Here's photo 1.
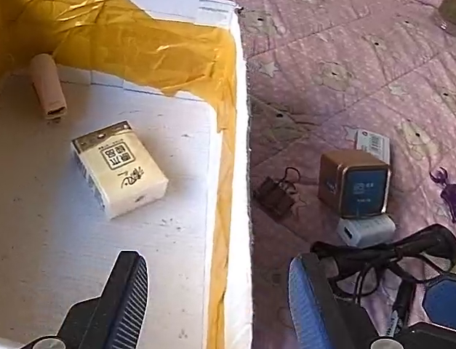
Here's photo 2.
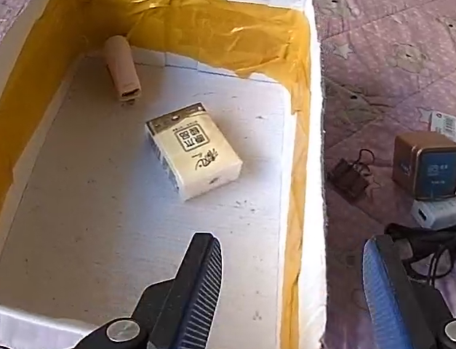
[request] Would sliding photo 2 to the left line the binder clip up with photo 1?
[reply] yes
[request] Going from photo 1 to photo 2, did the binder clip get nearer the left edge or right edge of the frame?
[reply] right edge
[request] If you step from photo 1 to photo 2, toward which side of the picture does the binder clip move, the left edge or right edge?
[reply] right edge
